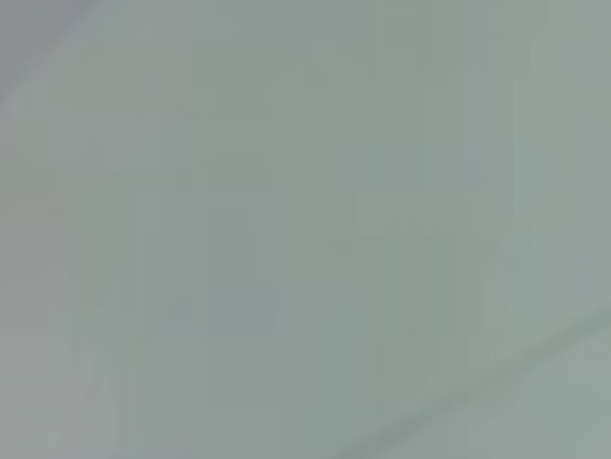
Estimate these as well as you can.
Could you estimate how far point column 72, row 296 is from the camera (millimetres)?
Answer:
~809 mm
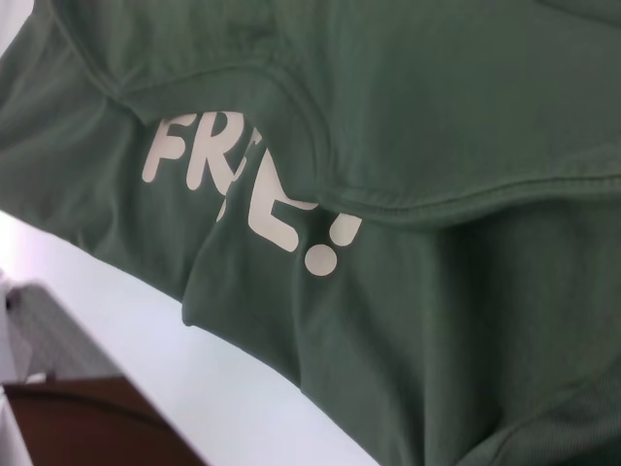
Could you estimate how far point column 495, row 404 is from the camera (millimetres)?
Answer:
~203 mm
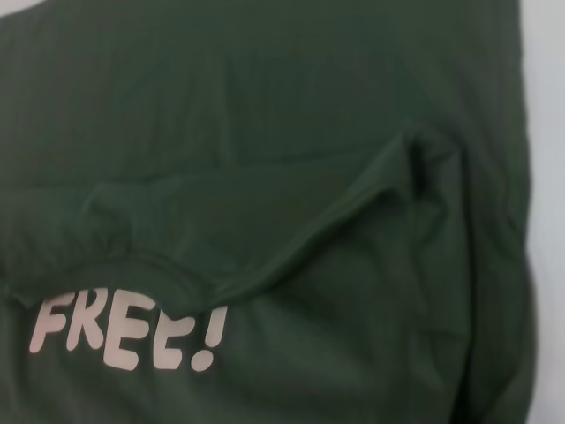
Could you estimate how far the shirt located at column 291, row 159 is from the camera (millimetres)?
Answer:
~339 mm
